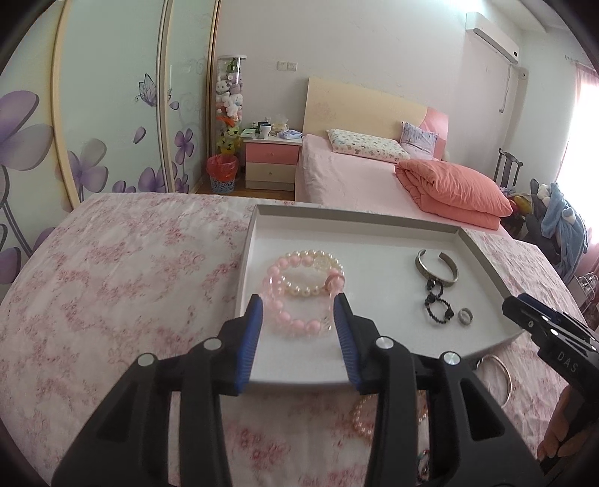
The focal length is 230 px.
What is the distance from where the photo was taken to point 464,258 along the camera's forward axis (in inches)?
11.59

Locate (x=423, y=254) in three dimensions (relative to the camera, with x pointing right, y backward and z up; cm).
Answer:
(17.5, -29.0, -1.4)

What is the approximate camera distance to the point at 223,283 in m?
0.217

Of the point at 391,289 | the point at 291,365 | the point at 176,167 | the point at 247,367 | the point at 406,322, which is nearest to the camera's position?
the point at 247,367

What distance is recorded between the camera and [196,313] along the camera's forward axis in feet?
0.613

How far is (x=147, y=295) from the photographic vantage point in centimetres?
19.0

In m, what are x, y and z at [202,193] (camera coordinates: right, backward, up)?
(-0.818, -1.813, 0.436)

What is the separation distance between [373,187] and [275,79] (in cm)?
136.7

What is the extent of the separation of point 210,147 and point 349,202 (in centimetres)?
162.0

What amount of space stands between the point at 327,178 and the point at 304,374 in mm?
1180

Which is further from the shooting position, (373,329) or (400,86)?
(400,86)

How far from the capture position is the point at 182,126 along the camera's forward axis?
4.383 ft

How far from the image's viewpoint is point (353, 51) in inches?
58.06

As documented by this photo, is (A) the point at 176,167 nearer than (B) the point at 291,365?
No

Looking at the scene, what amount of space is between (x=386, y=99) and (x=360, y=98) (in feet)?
0.851

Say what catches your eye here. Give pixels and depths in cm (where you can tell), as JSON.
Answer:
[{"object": "silver ring", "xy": [465, 316]}, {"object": "black bead string", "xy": [436, 304]}, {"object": "white tray", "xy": [374, 239], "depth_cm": 30.1}, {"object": "pink pearl bracelet", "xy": [365, 417]}, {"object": "silver cuff", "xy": [436, 264], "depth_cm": 27.8}]

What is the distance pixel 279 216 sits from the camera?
28.6 centimetres

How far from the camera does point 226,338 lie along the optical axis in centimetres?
8.1
